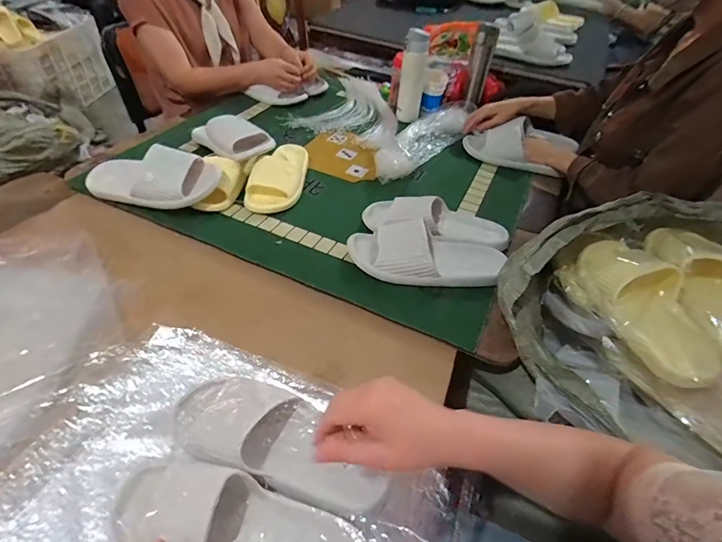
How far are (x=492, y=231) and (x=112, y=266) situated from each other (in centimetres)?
68.2

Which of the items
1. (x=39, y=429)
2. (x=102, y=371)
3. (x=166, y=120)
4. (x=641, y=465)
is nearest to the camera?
(x=641, y=465)

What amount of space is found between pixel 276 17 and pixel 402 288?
6.342 feet

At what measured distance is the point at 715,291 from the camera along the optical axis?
1.845 feet

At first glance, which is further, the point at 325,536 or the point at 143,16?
the point at 143,16

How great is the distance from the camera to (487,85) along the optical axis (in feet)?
3.950

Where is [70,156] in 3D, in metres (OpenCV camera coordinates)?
(-0.643, -0.253, 0.879)

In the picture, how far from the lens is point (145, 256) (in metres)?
0.695

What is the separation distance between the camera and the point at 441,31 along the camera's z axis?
1211 mm

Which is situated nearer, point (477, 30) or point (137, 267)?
point (137, 267)

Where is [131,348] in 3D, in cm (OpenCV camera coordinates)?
(-32.2, 10.9, 55.7)

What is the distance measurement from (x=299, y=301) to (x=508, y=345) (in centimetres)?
34.5

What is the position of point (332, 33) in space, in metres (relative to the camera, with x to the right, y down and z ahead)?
(-0.104, -0.854, 1.429)

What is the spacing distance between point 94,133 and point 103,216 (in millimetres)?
1864

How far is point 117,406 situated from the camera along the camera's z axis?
0.503 metres

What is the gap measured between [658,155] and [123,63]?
152.5 centimetres

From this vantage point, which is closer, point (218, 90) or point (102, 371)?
point (102, 371)

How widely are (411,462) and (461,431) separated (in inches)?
2.03

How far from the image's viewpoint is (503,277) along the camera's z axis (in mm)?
618

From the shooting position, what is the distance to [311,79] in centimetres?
125.3

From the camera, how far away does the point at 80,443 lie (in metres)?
0.470

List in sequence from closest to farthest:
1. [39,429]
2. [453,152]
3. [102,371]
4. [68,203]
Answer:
[39,429]
[102,371]
[68,203]
[453,152]

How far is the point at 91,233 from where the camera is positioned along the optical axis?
719 millimetres
